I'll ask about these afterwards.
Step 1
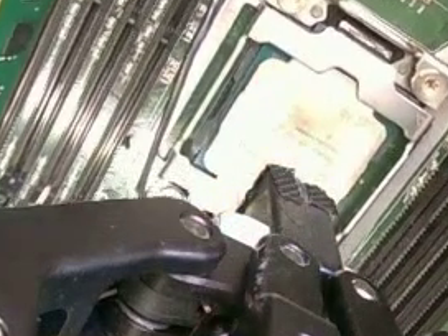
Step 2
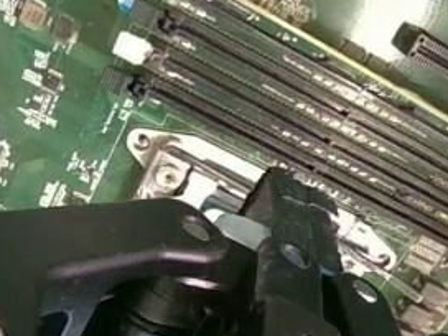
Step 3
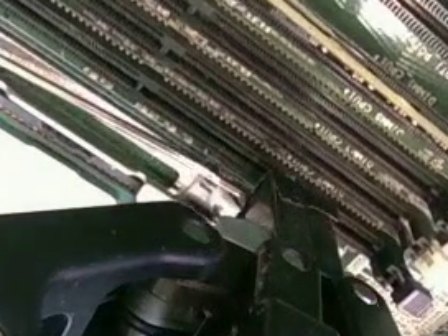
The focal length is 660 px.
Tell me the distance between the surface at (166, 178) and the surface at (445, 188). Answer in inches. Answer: around 2.6 inches
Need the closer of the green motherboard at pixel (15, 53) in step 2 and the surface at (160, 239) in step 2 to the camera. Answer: the surface at (160, 239) in step 2
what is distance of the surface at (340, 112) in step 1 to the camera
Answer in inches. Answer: around 7.5 inches
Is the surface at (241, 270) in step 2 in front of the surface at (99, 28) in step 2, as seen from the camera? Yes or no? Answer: yes
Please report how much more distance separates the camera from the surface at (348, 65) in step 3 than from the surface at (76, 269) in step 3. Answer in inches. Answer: around 2.3 inches
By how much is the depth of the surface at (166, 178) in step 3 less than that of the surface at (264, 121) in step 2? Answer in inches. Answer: 2.1 inches
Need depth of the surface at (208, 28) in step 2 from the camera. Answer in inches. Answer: around 7.8 inches
